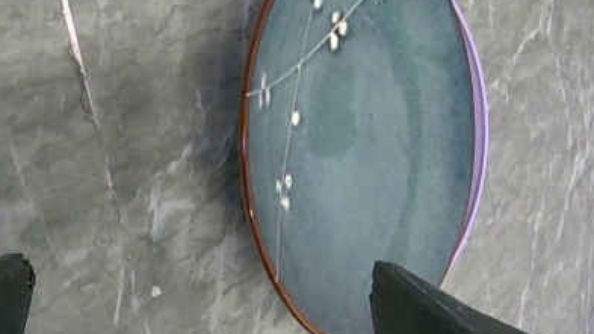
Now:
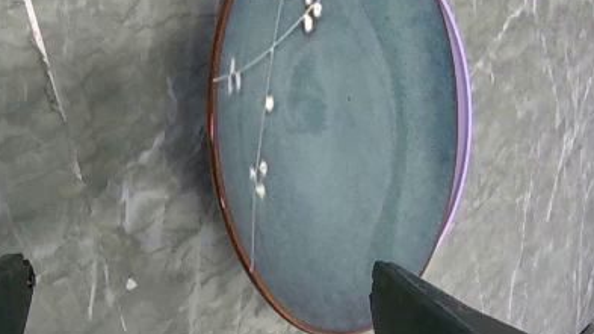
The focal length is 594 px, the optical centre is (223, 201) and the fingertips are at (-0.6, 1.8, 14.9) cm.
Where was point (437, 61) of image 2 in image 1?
[455, 80]
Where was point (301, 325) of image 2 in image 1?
out of view
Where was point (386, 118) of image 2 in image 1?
[405, 135]
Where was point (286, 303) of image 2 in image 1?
[308, 313]
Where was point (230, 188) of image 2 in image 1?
[258, 199]
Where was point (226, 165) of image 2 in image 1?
[255, 177]
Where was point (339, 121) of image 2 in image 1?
[360, 137]
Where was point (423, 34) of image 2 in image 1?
[443, 54]
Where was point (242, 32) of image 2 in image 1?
[273, 48]
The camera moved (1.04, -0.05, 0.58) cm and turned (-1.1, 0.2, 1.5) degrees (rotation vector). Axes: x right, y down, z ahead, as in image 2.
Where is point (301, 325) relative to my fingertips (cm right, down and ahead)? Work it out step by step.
Match in image 1: out of view, so can't triangulate
Estimated depth: about 26.3 cm
Right of the camera = (x - centre x) * depth / focal length = (301 - 223) * 26.3 / 594 = 3.5 cm
Down from the camera = (y - centre y) * depth / focal length = (325 - 201) * 26.3 / 594 = 5.5 cm
Offset = (right, down, depth) - fingertips = (3.5, 5.5, 26.3) - (-0.6, 1.8, 14.9) = (4.1, 3.7, 11.4) cm
If I closed now, would that point be between the fingertips? no
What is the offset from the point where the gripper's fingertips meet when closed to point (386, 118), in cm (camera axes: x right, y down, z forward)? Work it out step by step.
Match in image 1: (405, 135)
Lens distortion: small
Without the rotation = (405, 135) rotated by (1.1, -0.2, -1.5) degrees = (401, 119)
Parallax in x = 401 - 386 = 15 px
Pixels from centre = 401 - 223 = 178 px
Depth = (focal length * move right - pixels from centre * move ahead) / parallax = (594 * 1.04 - 178 * 0.58) / 15 = (617.76 - 103.24) / 15 = 514.52 / 15 = 34.3 cm
Right of the camera = (x - centre x) * depth / focal length = (386 - 223) * 34.3 / 594 = 9.4 cm
Down from the camera = (y - centre y) * depth / focal length = (118 - 201) * 34.3 / 594 = -4.8 cm
Offset = (right, down, depth) - fingertips = (9.4, -4.8, 34.3) - (-0.6, 1.8, 14.9) = (10.0, -6.6, 19.4) cm
If I closed now, would that point be between the fingertips? no
